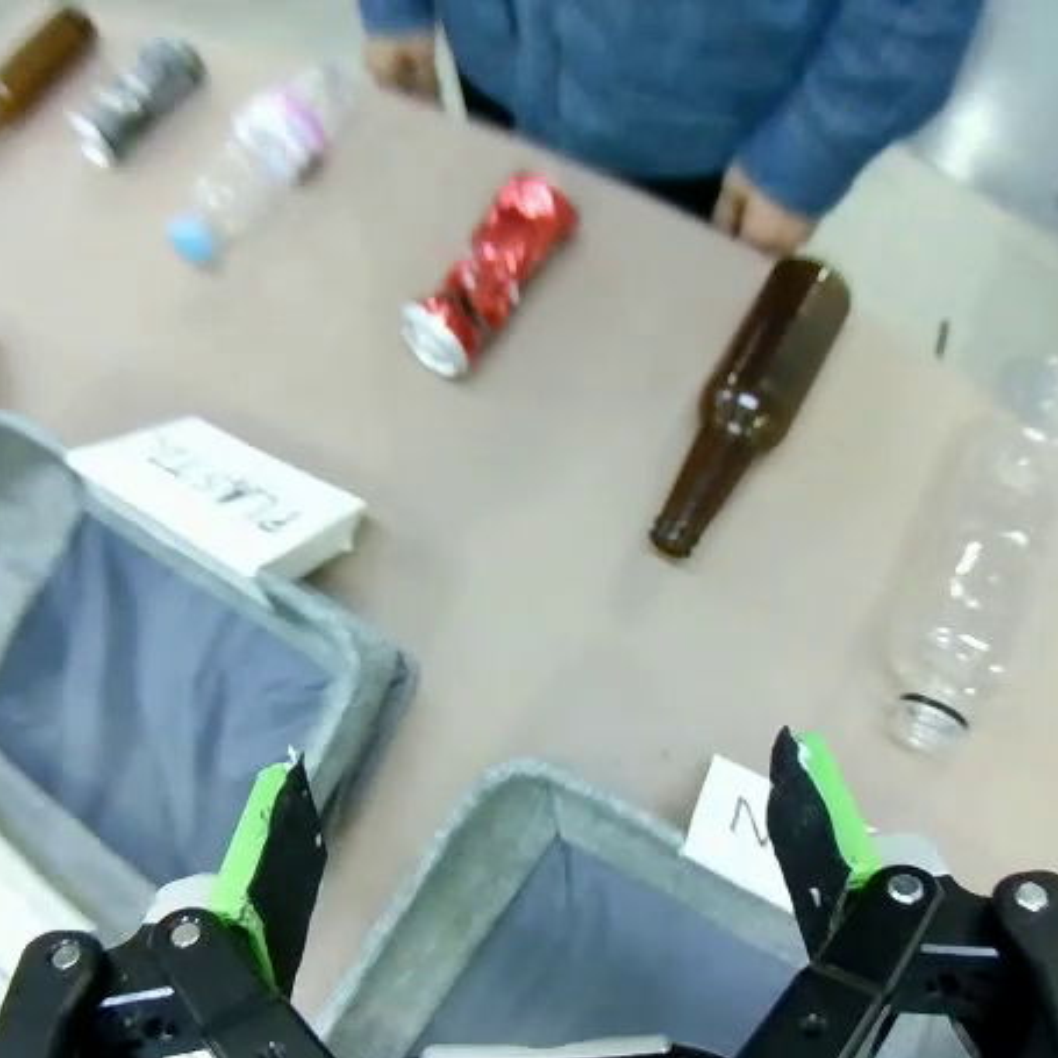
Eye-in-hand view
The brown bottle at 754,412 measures 5.0 centimetres across.
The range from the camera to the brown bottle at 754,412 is 43.2 centimetres.
